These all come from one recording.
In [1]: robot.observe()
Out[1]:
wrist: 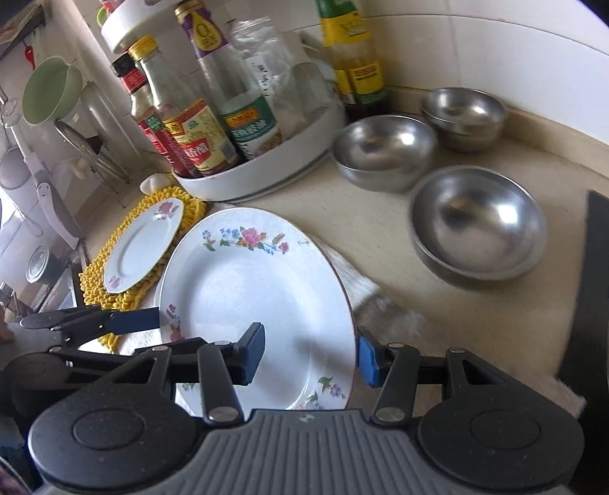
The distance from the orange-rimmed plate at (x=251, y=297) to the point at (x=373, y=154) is 0.22 meters.
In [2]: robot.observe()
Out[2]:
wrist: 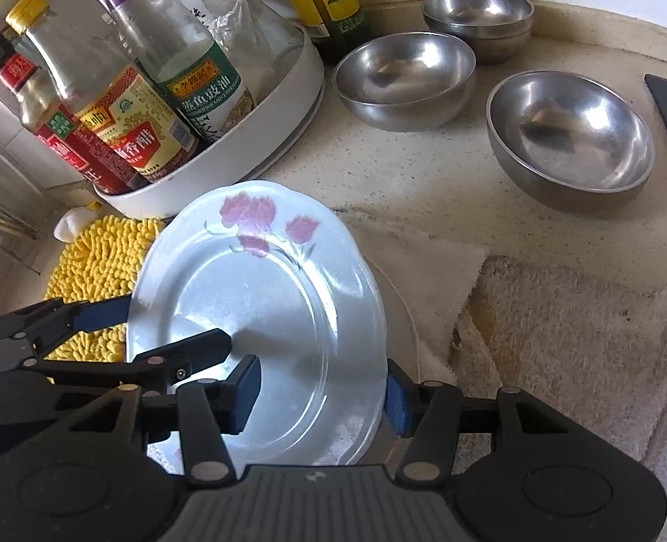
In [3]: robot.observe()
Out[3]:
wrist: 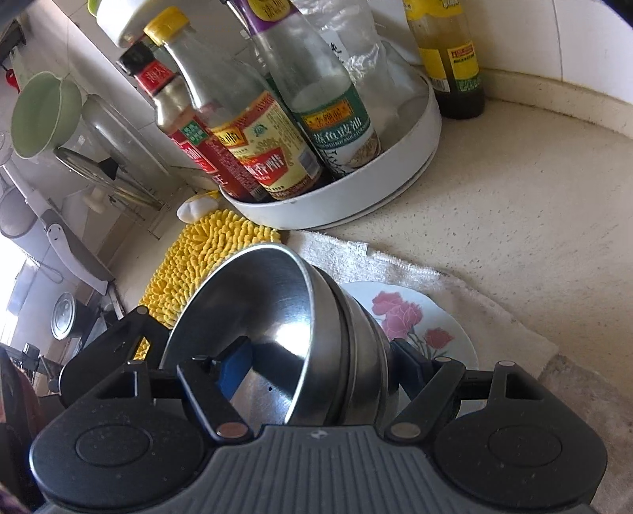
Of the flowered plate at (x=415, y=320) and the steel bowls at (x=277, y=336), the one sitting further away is the flowered plate.
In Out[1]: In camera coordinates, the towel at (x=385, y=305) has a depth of 0.21 meters.
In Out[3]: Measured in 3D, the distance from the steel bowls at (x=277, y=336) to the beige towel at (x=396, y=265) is 0.12 meters.
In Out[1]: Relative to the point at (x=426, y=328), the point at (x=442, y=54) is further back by 0.07 meters.
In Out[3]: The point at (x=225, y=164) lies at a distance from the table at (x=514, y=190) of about 0.28 meters.
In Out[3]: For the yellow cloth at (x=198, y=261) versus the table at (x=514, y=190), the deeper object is the yellow cloth.
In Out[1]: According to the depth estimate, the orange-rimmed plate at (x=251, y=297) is 0.16 meters from the camera.
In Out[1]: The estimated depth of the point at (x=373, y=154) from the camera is 0.29 meters.
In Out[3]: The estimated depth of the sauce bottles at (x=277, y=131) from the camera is 0.22 meters.
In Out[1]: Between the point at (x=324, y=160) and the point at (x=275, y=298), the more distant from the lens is the point at (x=324, y=160).
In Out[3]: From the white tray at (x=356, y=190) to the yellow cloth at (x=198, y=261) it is 0.22 meters.
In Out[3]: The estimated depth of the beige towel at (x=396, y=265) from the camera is 0.23 meters.
